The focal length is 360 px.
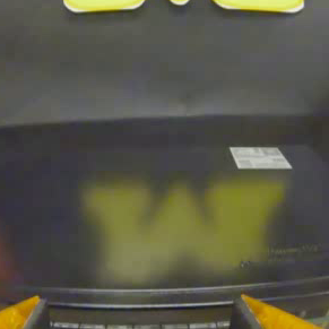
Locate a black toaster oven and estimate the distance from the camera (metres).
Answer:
(156, 217), 0.225 metres

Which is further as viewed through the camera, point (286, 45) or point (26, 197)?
point (286, 45)

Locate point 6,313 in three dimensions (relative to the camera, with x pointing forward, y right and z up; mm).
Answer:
(124, -62, -68)

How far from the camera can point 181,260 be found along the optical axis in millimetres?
183

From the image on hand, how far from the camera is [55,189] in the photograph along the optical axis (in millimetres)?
260

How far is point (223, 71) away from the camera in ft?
1.61

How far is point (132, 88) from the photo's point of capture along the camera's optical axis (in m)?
0.49

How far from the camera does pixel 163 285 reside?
164mm

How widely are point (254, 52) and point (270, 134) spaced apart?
14.0 cm

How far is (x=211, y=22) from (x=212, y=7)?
0.98 inches

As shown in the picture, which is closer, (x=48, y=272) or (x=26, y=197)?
(x=48, y=272)

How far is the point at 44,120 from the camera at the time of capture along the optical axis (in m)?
0.49

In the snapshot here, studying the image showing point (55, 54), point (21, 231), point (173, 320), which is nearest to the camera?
point (173, 320)

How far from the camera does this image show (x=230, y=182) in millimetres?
273

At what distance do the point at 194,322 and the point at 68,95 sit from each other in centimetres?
40.7

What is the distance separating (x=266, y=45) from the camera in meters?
0.48

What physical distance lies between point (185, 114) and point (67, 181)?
0.894ft

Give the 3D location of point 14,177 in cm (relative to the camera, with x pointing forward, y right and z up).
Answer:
(27.8, -12.2, -1.3)
